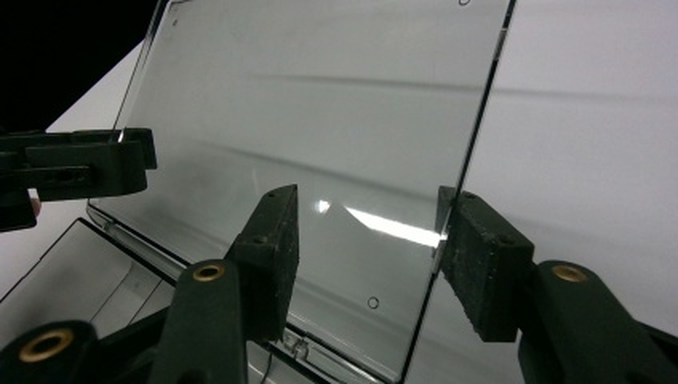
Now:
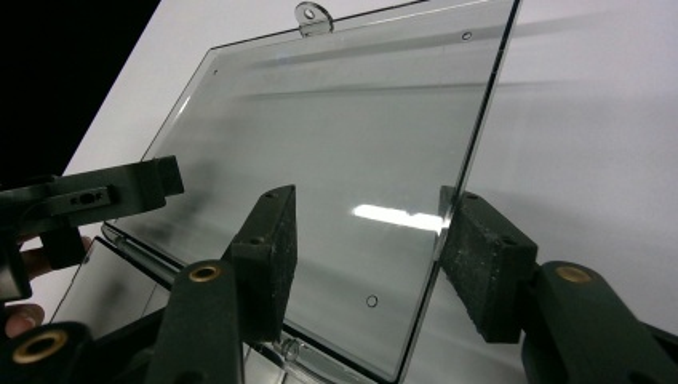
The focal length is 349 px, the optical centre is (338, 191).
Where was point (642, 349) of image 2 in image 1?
on the gripper
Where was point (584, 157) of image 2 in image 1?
[556, 228]
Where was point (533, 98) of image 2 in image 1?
[519, 173]
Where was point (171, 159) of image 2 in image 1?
moved
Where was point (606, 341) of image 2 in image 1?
on the gripper
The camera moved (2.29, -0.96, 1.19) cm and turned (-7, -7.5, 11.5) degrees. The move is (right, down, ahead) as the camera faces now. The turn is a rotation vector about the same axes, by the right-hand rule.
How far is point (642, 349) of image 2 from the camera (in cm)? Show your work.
In image 1: it moves with the camera, so can't triangulate
Estimated depth ≈ 4.6 cm
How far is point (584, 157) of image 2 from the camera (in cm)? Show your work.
In image 1: (556, 228)
Lens distortion: small
Corrected for the turn = (556, 228) rotated by (7, 7.5, -11.5) degrees = (625, 133)
Shift in x = 625 − 584 = 41 px
Pixels from centre = 625 − 338 = 287 px
Depth = (focal length × move right − pixels from centre × move ahead) ÷ shift = (349 × 2.29 − 287 × 1.19) ÷ 41 = (799.21 − 341.53) ÷ 41 = 457.68 ÷ 41 = 11.2 cm
